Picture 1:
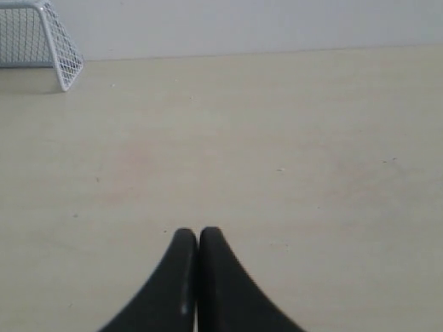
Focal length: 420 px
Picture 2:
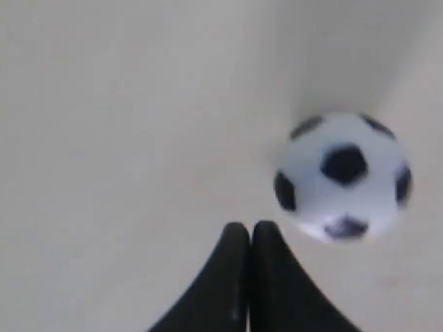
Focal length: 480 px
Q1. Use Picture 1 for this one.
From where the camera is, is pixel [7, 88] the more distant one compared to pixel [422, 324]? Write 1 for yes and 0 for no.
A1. 1

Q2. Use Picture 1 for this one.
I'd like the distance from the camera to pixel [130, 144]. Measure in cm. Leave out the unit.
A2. 47.3

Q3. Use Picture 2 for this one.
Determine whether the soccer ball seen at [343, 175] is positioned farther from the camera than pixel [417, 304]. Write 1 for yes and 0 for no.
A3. 0

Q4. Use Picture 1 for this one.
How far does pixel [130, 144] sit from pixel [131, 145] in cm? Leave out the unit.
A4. 0.4

